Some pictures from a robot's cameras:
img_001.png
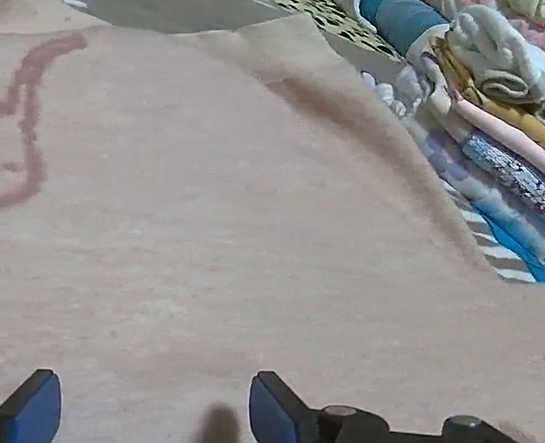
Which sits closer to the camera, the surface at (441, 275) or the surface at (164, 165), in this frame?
The surface at (164, 165).
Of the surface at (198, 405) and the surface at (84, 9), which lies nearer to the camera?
The surface at (198, 405).
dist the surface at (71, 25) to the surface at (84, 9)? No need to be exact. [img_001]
8 cm.
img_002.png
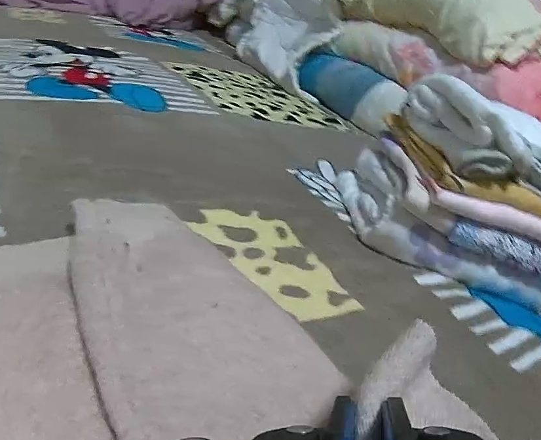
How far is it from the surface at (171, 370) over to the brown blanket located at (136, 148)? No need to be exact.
29 cm.
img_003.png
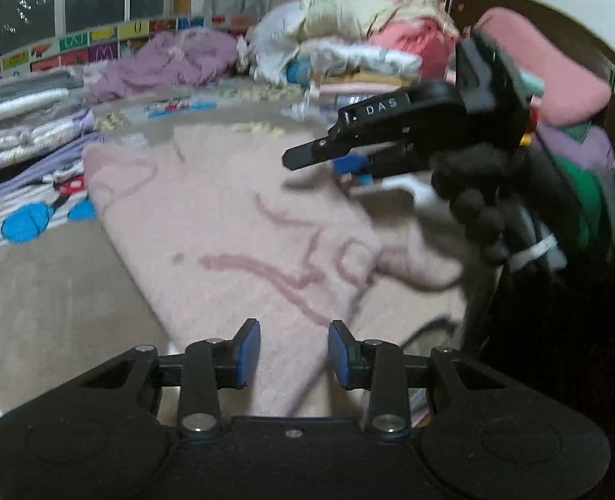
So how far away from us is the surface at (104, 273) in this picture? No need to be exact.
20 cm.
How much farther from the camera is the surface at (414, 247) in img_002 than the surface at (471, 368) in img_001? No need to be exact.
12 cm.
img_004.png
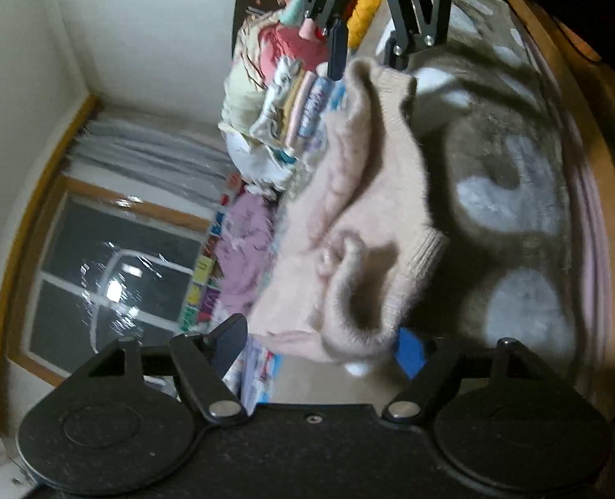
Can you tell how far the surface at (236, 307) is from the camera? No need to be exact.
153 cm.
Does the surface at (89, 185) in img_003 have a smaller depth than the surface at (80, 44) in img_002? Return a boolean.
True
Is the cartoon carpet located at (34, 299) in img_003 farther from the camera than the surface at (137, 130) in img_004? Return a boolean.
False
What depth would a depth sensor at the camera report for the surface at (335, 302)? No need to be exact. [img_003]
19 cm.
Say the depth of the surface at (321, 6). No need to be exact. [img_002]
92 cm.
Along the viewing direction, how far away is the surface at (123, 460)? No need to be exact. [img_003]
4 cm.
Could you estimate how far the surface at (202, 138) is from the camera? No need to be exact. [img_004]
207 cm.
